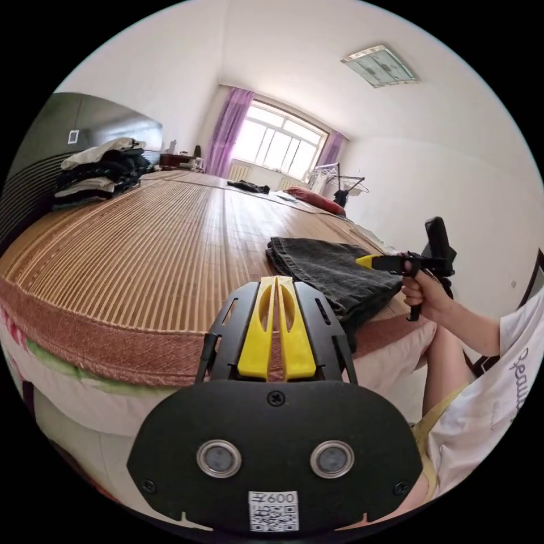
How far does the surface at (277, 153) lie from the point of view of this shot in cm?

494 centimetres

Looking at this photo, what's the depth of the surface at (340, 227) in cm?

145 centimetres

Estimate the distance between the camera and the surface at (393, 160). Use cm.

318 centimetres

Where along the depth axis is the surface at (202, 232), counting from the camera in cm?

52 centimetres

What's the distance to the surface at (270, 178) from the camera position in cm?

534 centimetres

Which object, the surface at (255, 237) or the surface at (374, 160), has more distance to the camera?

the surface at (374, 160)

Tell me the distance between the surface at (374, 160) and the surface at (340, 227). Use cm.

485 centimetres

